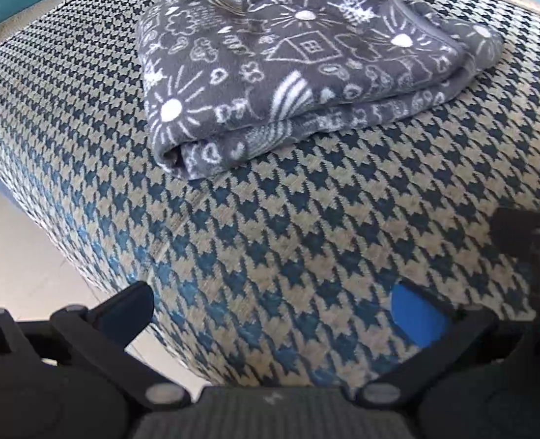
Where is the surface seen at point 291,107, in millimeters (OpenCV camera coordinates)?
(13, -68, 216)

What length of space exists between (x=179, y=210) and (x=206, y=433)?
0.676 ft

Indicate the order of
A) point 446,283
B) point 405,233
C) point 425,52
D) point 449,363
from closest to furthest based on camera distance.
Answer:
1. point 449,363
2. point 446,283
3. point 405,233
4. point 425,52

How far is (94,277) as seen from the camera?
30.1 centimetres

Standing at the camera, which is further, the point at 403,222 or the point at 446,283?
the point at 403,222

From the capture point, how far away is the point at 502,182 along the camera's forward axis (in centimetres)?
21.9

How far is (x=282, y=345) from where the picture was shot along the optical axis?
0.637 feet

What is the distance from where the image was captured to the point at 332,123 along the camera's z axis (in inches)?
9.66

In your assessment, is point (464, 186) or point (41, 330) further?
point (464, 186)

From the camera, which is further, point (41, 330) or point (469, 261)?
point (469, 261)

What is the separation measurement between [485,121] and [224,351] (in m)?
0.260

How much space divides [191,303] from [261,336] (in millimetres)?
50

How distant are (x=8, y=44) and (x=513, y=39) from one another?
0.829 m

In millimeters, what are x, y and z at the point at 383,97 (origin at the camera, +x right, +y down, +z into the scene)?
(80, -84, 237)

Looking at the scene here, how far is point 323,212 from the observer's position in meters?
0.229

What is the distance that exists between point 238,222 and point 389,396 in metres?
0.182

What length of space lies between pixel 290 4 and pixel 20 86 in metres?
0.405

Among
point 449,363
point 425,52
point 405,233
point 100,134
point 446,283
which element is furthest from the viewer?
point 100,134

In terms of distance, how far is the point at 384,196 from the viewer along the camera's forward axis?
0.750 ft

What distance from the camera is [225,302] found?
0.213 metres

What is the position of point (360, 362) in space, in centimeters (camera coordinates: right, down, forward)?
(4.7, 7.5, 17.7)

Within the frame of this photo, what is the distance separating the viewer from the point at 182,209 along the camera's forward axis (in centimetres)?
24.6

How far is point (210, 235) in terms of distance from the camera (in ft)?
0.766
